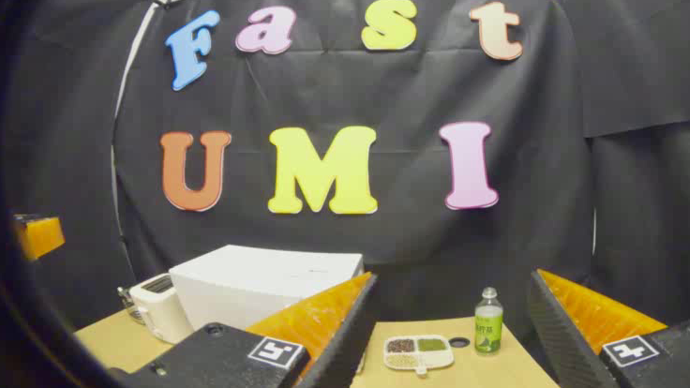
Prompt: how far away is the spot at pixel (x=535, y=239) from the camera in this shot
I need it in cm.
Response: 83.8cm

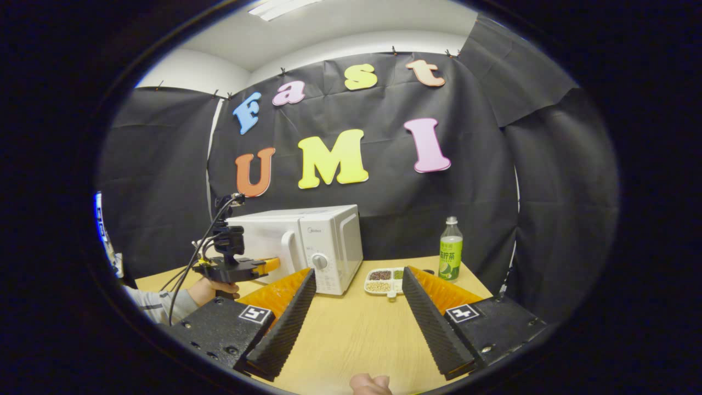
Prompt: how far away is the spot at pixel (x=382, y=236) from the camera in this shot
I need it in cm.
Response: 76.2cm

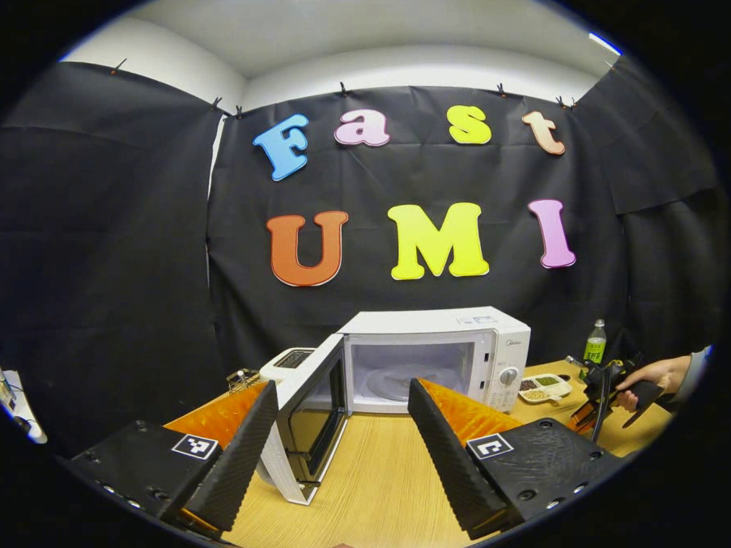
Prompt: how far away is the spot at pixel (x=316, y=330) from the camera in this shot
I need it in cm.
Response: 89.8cm

